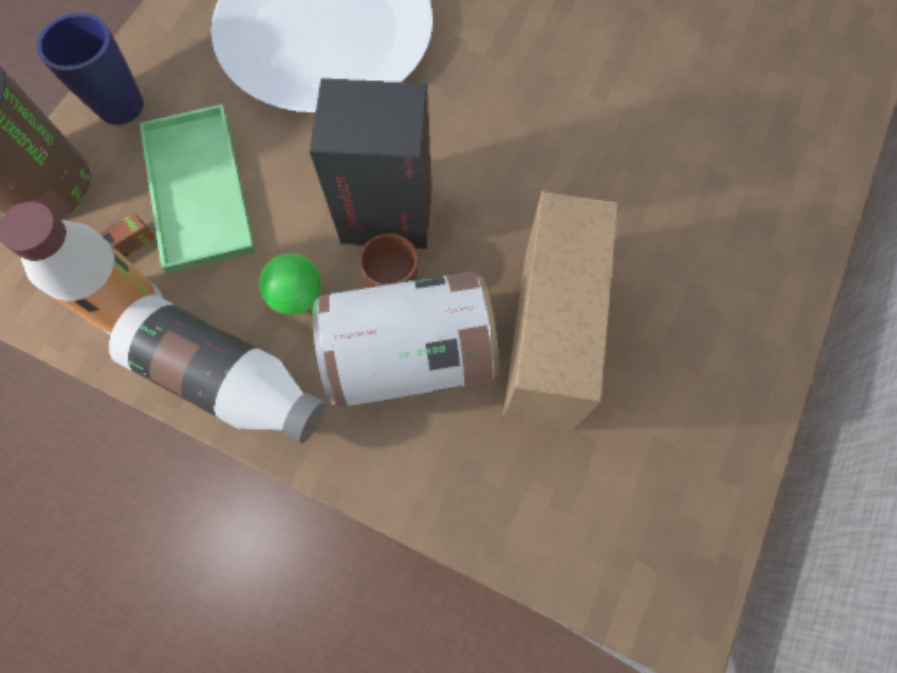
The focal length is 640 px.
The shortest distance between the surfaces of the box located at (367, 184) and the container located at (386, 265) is 6 millimeters.
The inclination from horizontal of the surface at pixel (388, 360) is 36 degrees.
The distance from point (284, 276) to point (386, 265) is 77 millimeters.
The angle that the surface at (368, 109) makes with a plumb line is 90 degrees.
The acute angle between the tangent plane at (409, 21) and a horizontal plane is 18 degrees.
